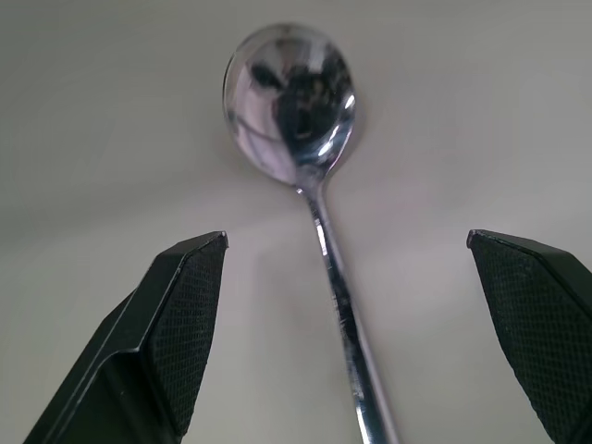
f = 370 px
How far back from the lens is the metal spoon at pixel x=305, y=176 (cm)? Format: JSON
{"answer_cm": 12.4}
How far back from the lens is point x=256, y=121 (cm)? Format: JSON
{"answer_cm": 11.9}
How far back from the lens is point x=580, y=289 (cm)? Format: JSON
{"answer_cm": 6.4}
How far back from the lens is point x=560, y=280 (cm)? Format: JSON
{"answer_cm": 6.6}
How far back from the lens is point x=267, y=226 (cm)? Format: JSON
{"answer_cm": 12.4}
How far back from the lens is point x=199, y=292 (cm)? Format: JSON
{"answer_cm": 8.0}
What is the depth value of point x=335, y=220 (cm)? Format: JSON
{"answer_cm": 12.7}
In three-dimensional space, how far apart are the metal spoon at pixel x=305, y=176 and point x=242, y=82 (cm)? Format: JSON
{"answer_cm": 3.7}
